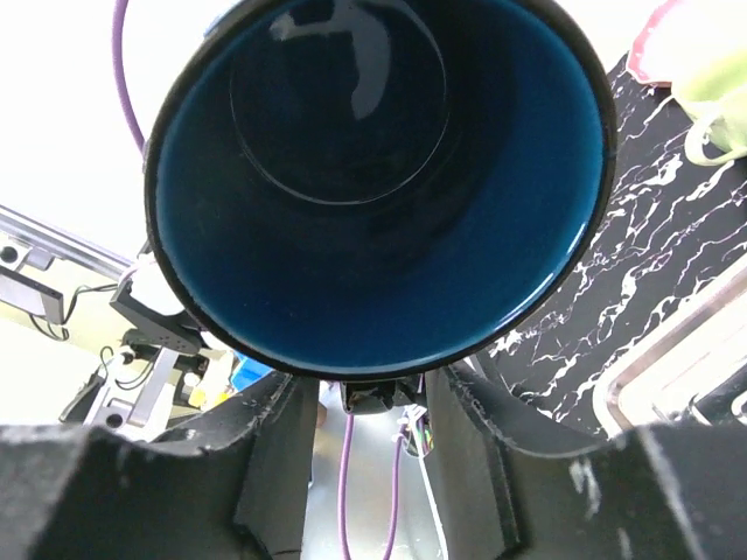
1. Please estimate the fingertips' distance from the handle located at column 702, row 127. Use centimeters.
40.6 cm
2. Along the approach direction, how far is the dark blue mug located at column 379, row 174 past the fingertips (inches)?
1.7 in
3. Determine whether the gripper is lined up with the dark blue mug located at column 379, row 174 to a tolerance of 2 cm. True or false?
false
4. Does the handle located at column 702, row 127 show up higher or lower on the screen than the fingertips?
higher
